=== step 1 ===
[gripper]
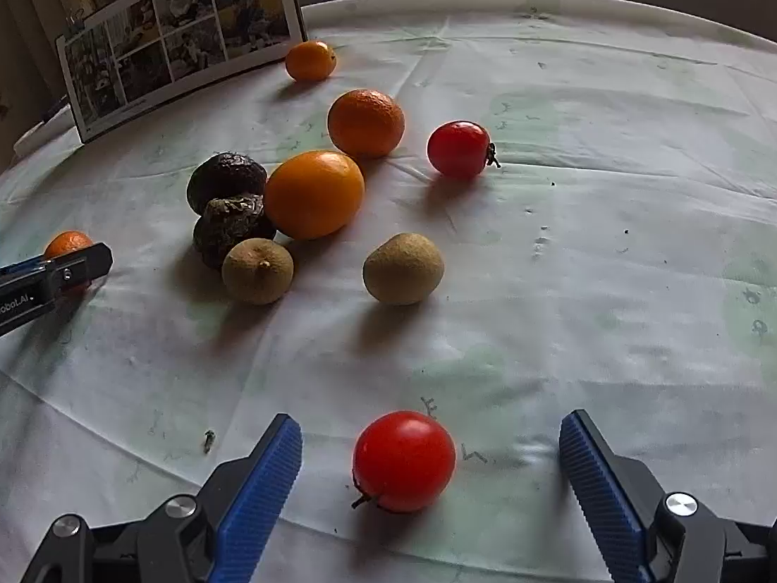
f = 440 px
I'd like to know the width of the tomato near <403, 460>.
2.6 centimeters
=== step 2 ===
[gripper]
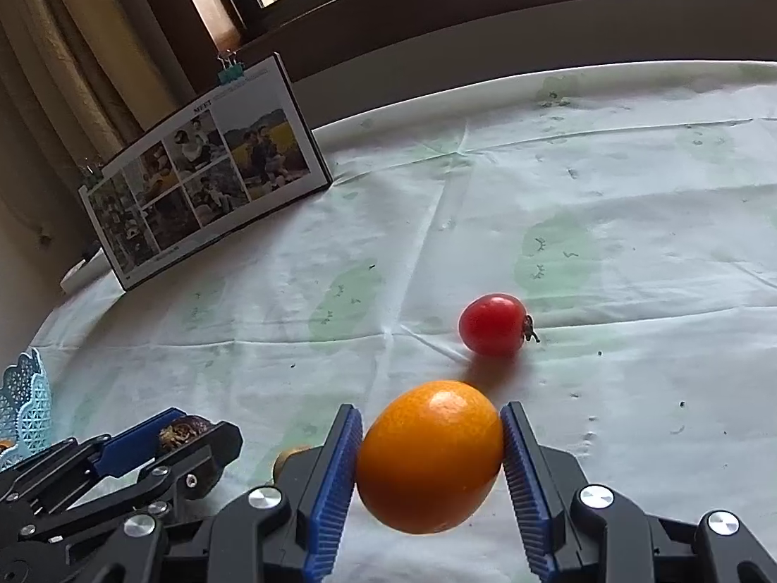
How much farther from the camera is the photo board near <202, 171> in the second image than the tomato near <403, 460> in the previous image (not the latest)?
28.0 centimeters
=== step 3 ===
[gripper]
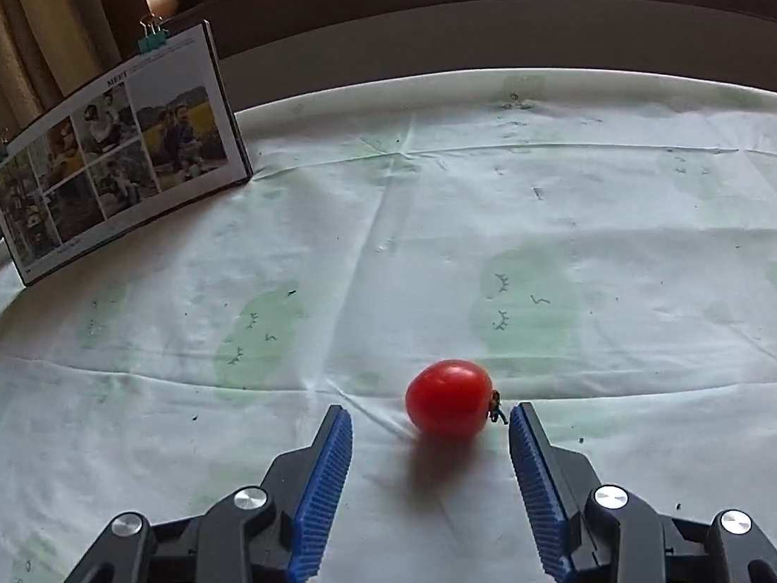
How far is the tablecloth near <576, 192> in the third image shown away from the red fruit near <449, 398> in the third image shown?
15.6 centimeters
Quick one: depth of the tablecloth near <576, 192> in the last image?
23.3 centimeters
